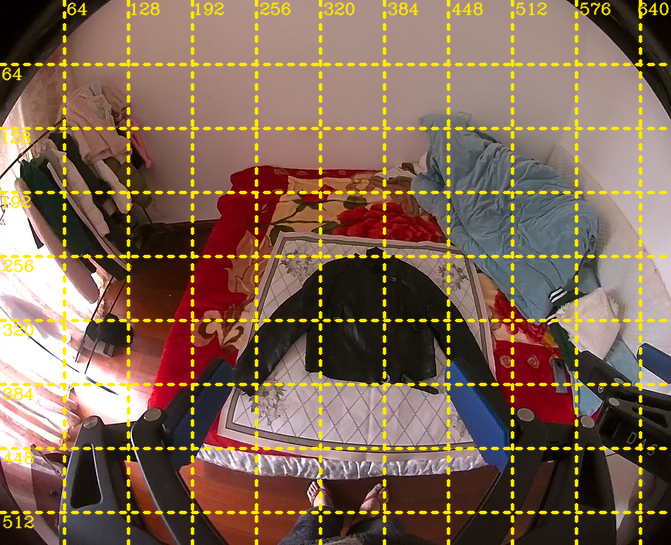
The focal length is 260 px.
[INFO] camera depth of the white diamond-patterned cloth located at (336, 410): 67.8 cm
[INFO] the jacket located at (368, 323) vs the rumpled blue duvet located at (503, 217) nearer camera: the jacket
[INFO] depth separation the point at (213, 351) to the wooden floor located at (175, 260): 88.9 cm
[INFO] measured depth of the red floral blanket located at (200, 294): 91.6 cm
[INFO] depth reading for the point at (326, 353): 79.0 cm
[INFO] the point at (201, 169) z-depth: 146.5 cm
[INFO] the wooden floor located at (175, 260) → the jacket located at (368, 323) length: 160.5 cm
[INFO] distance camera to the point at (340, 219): 119.2 cm
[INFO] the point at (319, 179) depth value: 141.8 cm
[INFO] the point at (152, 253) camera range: 171.8 cm
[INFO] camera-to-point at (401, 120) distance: 121.6 cm
